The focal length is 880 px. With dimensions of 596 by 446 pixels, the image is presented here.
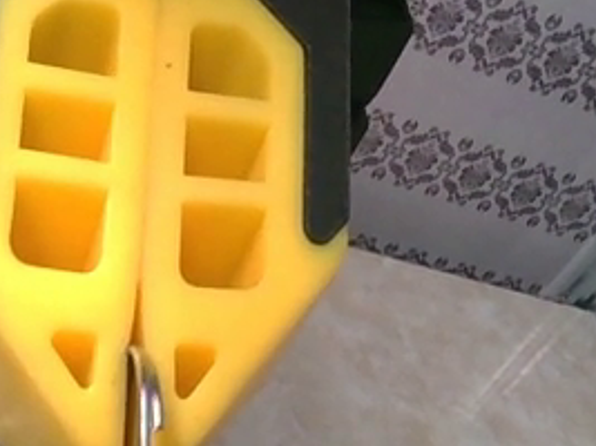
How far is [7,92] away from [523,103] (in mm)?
776

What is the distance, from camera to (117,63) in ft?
0.338

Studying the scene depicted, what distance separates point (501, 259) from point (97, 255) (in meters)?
0.890

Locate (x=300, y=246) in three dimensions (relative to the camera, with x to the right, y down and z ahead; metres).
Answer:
(0.000, 0.003, 0.105)

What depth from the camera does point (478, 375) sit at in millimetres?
749

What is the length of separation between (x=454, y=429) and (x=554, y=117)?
1.054ft

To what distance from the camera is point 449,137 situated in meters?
0.841

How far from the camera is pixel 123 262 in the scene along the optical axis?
96 millimetres

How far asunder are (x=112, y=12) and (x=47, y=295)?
3.7 centimetres

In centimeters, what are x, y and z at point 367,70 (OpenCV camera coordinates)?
(1.2, -2.7, 15.8)

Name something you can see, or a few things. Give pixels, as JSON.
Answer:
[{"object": "keyring", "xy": [135, 444]}]

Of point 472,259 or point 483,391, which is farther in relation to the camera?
point 472,259

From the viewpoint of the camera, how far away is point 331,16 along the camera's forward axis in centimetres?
11.8

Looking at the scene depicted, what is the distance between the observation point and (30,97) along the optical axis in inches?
3.86

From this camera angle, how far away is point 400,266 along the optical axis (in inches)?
32.39

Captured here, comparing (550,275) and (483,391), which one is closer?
(483,391)

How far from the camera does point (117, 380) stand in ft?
0.300

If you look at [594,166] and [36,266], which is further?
[594,166]
